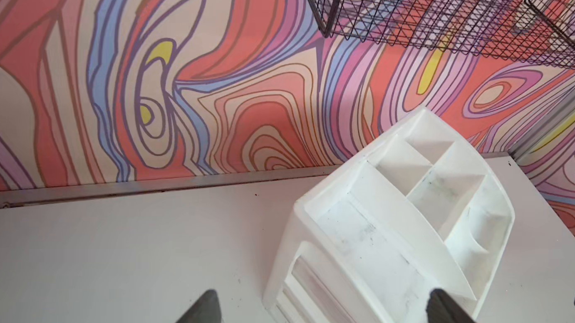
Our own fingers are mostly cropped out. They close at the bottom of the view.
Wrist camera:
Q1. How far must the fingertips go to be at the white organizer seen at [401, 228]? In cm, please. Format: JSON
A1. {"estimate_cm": 21.0}

